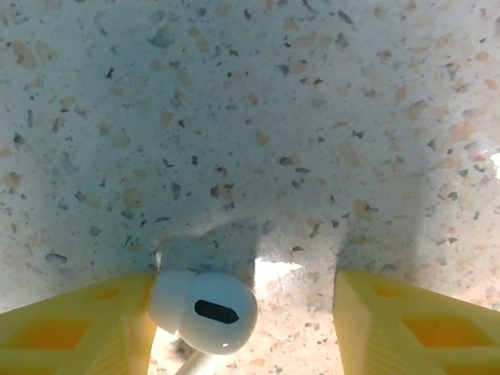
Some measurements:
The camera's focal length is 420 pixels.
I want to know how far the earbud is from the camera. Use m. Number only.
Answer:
0.080
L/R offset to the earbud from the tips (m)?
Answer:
0.006 left
